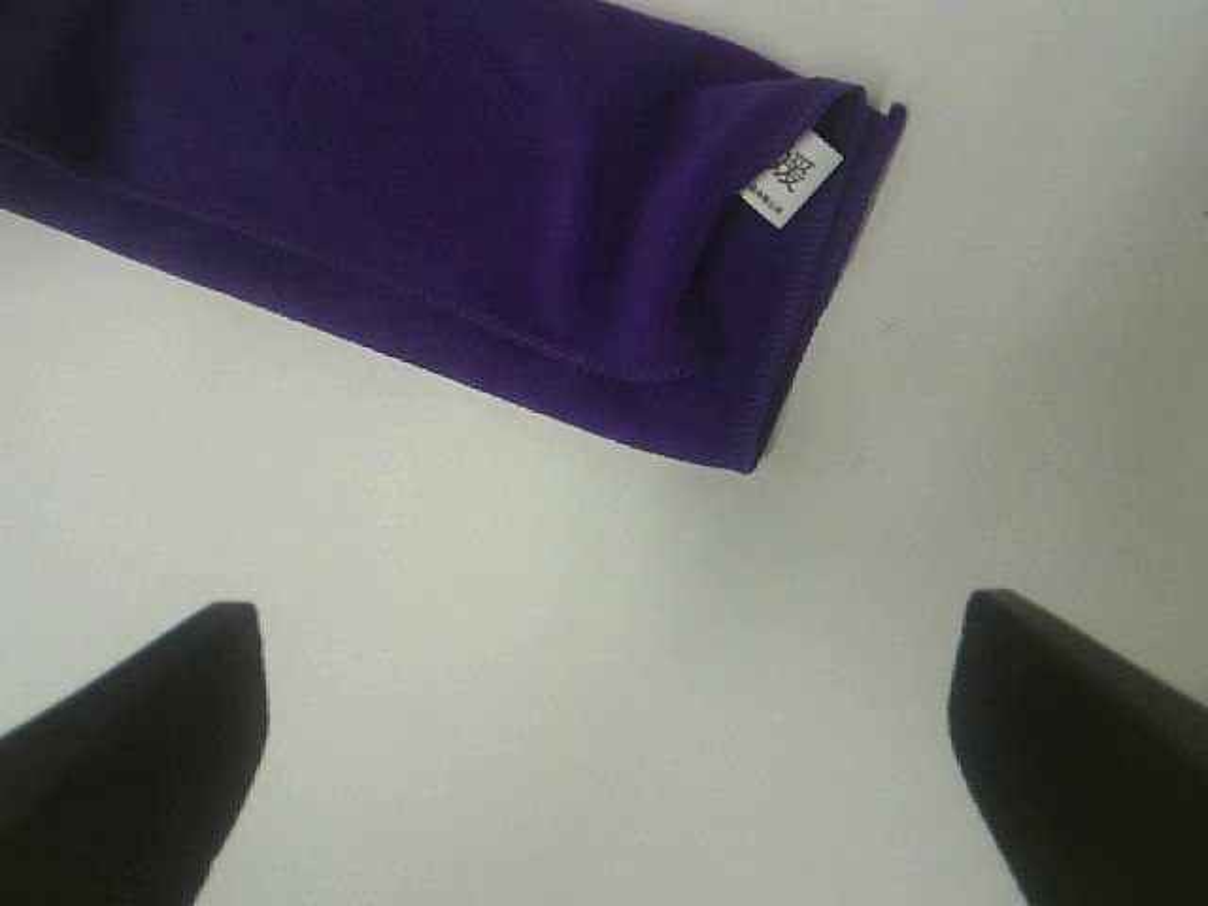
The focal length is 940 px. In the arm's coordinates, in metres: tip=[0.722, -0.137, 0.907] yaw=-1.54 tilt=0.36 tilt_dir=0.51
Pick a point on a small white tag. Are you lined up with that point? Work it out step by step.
Small white tag: at (778, 193)
Where the gripper would land: (685, 500)
Gap right in the picture ≈ 0.026 m
Gap up in the picture ≈ 0.090 m
Picture right, in the arm's axes = (cos(yaw), sin(yaw)) = (cos(-1.54), sin(-1.54)) = (0.031, -1.000)
Picture up, in the arm's axes = (-sin(yaw), cos(yaw)) = (1.000, 0.031)
Move = gap right × picture right + gap up × picture up = 0.026 × (0.031, -1.000) + 0.090 × (1.000, 0.031) = (0.091, -0.023) m
Goal = tip + move = (0.722, -0.137) + (0.091, -0.023) = (0.813, -0.160) m
Length of the move = √(0.091² + (-0.023)²) = 0.094 m
Lined up (within 0.02 m)? 0.094 ≥ 0.02, so no
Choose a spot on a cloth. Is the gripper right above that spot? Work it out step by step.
Cloth: at (484, 189)
Where the gripper would land: (685, 500)
Gap right in the picture ≈ -0.060 m
Gap up in the picture ≈ 0.093 m
Picture right, in the arm's axes = (cos(yaw), sin(yaw)) = (cos(-1.54), sin(-1.54)) = (0.031, -1.000)
Picture up, in the arm's axes = (-sin(yaw), cos(yaw)) = (1.000, 0.031)
Move = gap right × picture right + gap up × picture up = -0.060 × (0.031, -1.000) + 0.093 × (1.000, 0.031) = (0.091, 0.063) m
Goal = tip + move = (0.722, -0.137) + (0.091, 0.063) = (0.813, -0.074) m
Length of the move = √(0.091² + 0.063²) = 0.111 m
Lined up (within 0.02 m)? 0.111 ≥ 0.02, so no
